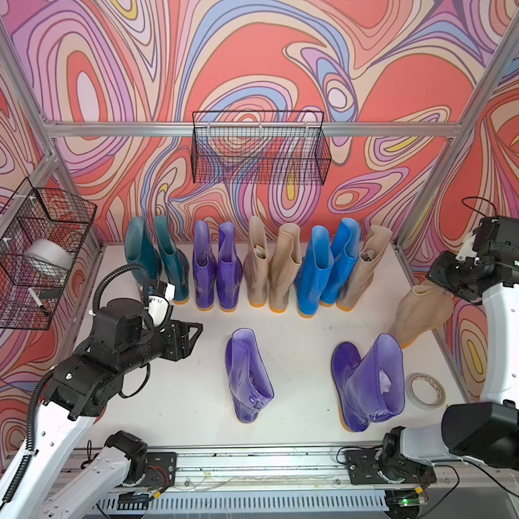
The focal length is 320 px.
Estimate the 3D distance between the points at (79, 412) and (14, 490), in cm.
10.6
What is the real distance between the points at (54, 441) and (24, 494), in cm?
6.2
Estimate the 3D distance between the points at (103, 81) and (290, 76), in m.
0.494
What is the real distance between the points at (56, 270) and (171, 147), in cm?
50.2
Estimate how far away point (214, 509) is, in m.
0.705
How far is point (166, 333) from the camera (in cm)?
57.5
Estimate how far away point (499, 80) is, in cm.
80.1
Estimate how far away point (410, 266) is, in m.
1.215
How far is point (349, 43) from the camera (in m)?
0.786
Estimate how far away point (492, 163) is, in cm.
82.0
